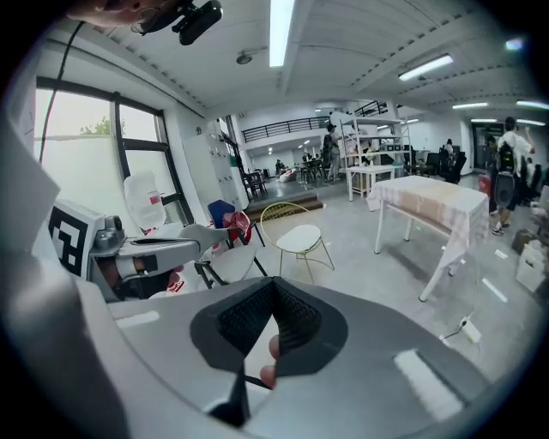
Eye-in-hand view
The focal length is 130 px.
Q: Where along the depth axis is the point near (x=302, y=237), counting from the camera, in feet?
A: About 3.5 ft
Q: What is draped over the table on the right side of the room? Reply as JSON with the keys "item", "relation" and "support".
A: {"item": "light checked cloth", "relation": "on", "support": "table"}
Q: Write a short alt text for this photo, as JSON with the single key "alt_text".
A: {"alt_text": "Fisheye view past a dark gripper into a bright open room with chairs, a cloth-covered table and people in the background"}
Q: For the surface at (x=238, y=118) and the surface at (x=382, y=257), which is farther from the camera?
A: The surface at (x=238, y=118)
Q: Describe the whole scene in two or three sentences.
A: A wide fisheye view shows a large, bright indoor space with windows on the left, long ceiling lights and a pale floor. Several chairs stand near the middle, with a cloth-covered table on the right and white shelving farther back. A dark gripper fills the bottom of the view, and a few people can be seen in the background.
